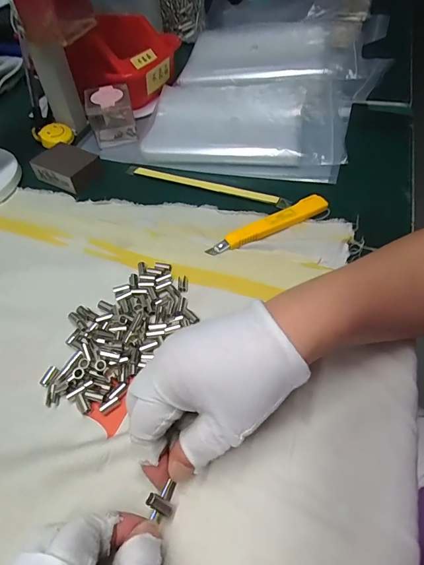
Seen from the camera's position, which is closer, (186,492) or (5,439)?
(186,492)

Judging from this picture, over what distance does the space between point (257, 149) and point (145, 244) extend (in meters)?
0.177

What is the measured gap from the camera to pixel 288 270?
0.340 metres

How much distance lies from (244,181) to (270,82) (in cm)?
17.6

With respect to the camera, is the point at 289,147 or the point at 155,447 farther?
the point at 289,147

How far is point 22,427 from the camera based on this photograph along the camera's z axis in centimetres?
26.3

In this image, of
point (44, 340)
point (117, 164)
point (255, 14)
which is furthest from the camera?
point (255, 14)

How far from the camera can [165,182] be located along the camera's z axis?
1.452 feet

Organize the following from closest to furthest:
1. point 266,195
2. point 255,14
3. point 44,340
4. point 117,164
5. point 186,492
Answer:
1. point 186,492
2. point 44,340
3. point 266,195
4. point 117,164
5. point 255,14

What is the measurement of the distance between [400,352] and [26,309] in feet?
1.004

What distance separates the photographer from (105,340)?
0.294 meters

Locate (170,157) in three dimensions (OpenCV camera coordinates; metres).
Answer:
(-0.050, -0.152, 0.459)

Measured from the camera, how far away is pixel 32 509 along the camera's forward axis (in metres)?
0.227

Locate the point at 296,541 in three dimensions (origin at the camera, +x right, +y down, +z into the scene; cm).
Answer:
(4.7, 14.4, 21.1)

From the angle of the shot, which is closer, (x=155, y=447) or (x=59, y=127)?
(x=155, y=447)

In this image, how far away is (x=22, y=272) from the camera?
35.8cm

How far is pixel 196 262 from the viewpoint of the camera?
35.6cm

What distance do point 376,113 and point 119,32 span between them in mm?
410

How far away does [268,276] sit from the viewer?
0.338 metres

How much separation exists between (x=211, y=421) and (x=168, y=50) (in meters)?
0.596

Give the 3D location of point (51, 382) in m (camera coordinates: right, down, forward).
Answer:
(-0.120, 0.074, 0.282)

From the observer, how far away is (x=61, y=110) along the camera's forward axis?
511 mm

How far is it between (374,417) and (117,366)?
0.184m
